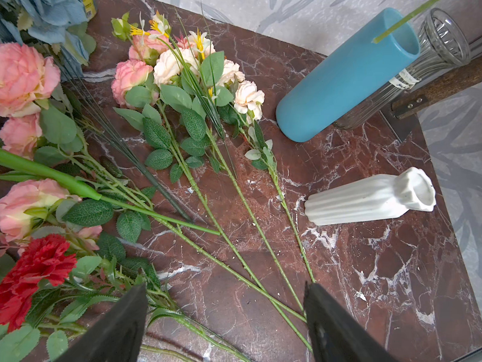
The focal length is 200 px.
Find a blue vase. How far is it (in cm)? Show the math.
Location: (361, 66)
Edge pixels: (328, 56), (363, 99)
Size in pixels = √((363 − 328)² + (99 − 56)²) = 55 px
True size ≈ 8.2 cm
Distance from the camera = focal length × true size / size in pixels = 200 × 8.2 / 55 = 29.8 cm
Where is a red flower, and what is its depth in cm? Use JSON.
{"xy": [42, 262], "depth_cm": 17.3}
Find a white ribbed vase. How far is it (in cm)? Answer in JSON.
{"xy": [379, 197], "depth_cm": 27.4}
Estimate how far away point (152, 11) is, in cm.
39.6
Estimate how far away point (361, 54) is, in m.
0.270
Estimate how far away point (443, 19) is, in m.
0.333
